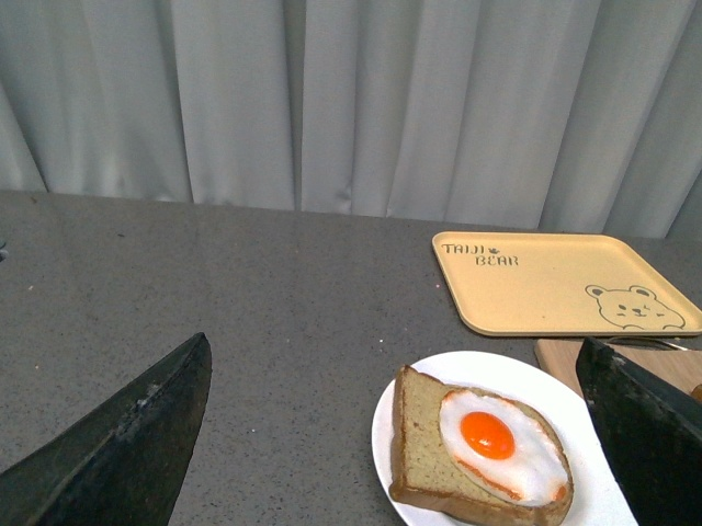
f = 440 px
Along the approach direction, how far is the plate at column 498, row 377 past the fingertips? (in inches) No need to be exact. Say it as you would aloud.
Nine inches.
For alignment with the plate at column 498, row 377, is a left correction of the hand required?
No.
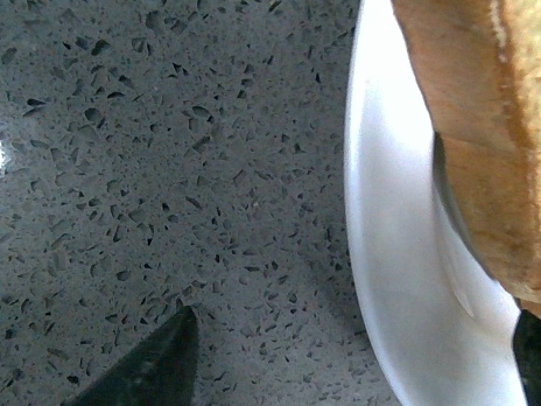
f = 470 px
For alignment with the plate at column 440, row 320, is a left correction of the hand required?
No.
